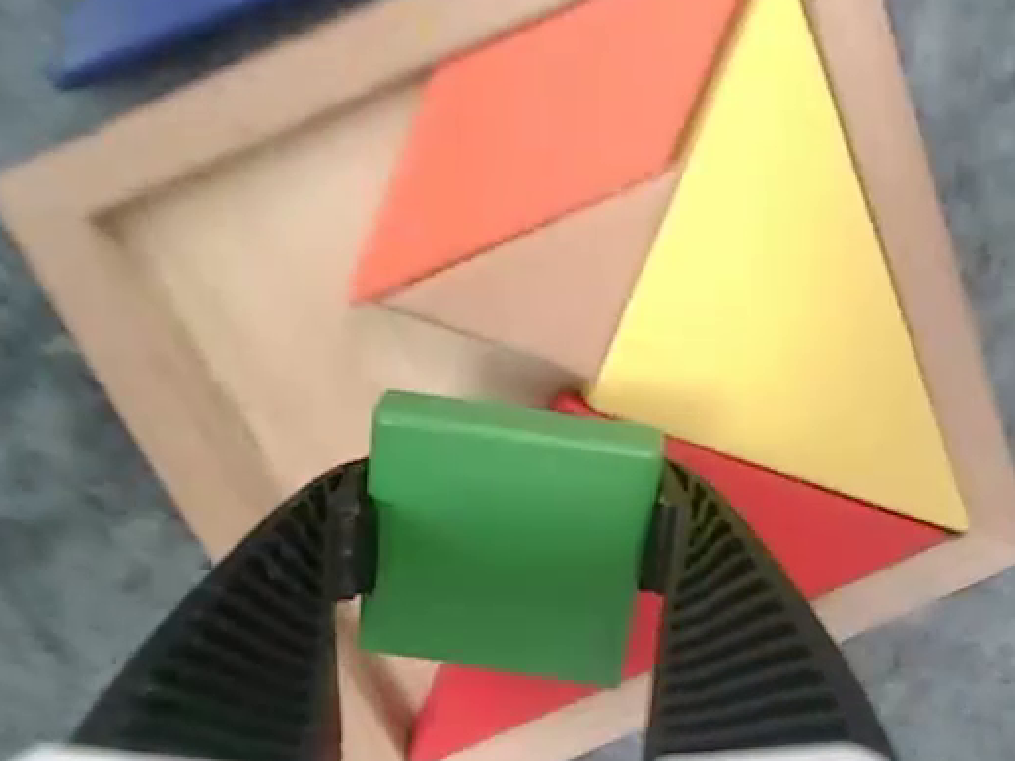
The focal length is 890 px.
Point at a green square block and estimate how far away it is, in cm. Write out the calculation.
Position in the image: (515, 511)
Edge pixels: (379, 519), (638, 558)
Apparent size = √((638 - 379)² + (558 - 519)²) = 262 px
Physical size ≈ 3.6 cm
Distance = focal length × physical size / apparent size = 890 × 3.6 / 262 = 12.2 cm
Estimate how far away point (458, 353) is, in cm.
14.4
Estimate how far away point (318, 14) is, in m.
0.13
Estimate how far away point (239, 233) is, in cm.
13.7
